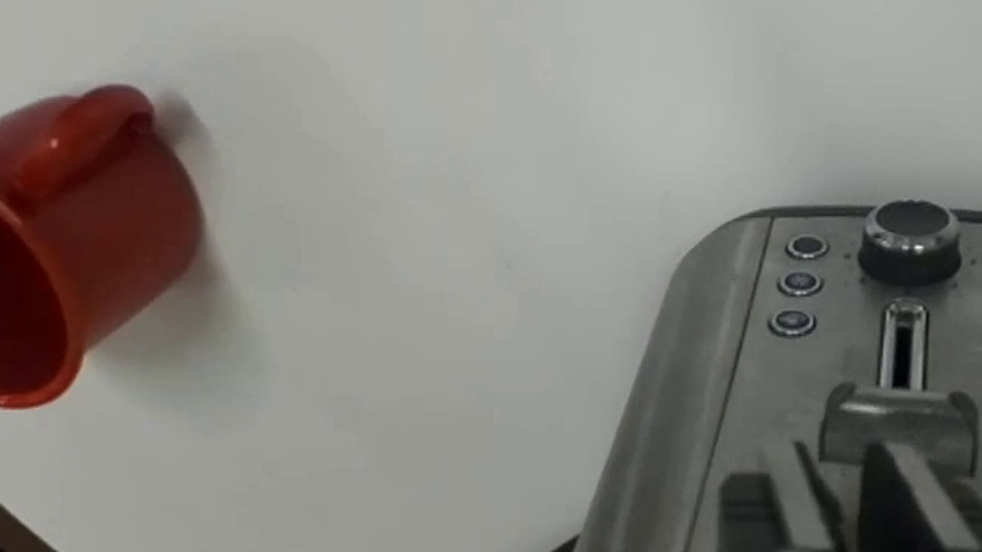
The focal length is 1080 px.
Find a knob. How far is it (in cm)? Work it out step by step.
Pixel: (906, 253)
Endpoints: (862, 242), (957, 242)
Span in the image = 957 − 862 = 95 px
Physical span ≈ 2.5 cm
Depth = focal length × physical span / span in the image = 1080 × 2.5 / 95 = 28.4 cm
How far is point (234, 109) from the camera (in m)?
0.385
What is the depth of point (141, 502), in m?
0.520
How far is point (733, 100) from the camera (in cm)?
33.5
